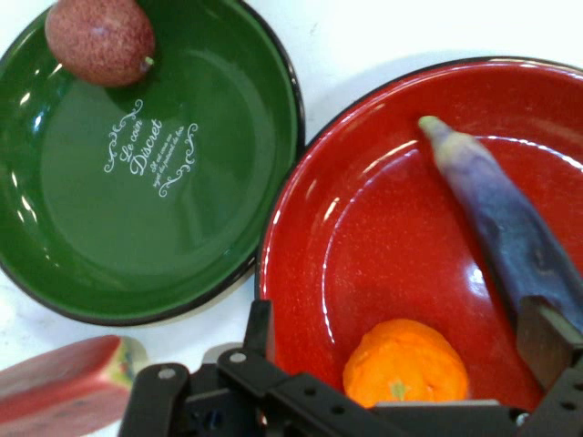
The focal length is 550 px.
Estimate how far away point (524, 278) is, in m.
0.284
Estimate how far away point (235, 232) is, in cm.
34.6
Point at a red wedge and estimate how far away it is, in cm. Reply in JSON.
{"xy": [63, 377], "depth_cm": 28.2}
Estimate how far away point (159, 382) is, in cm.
11.6
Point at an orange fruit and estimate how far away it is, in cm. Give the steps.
Location: (405, 363)
Edges: (344, 366), (460, 357)
Span in pixels = sqrt((460 - 344)^2 + (366 - 357)^2) = 116 px
Physical span ≈ 5.9 cm
Depth = focal length * physical span / span in pixels = 550 * 5.9 / 116 = 28.0 cm
